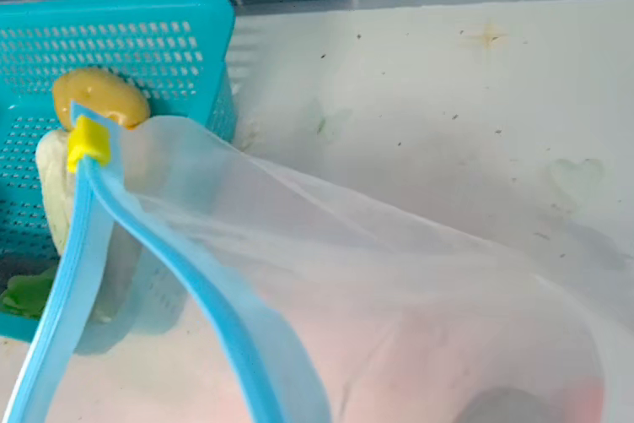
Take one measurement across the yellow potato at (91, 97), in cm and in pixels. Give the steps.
Physical size ≈ 8.3 cm
Opposite edges: (53, 98), (144, 97)
Size in the image = √((144 − 53)² + (98 − 97)²) = 91 px
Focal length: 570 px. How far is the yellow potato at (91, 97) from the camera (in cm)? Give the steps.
Depth = focal length × physical size ÷ size in the image = 570 × 8.3 ÷ 91 = 52.0 cm
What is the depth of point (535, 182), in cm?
40.6
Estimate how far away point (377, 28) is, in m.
0.509
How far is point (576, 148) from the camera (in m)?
0.407
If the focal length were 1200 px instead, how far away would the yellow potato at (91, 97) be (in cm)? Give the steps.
Depth = focal length × physical size ÷ size in the image = 1200 × 8.3 ÷ 91 = 109.5 cm
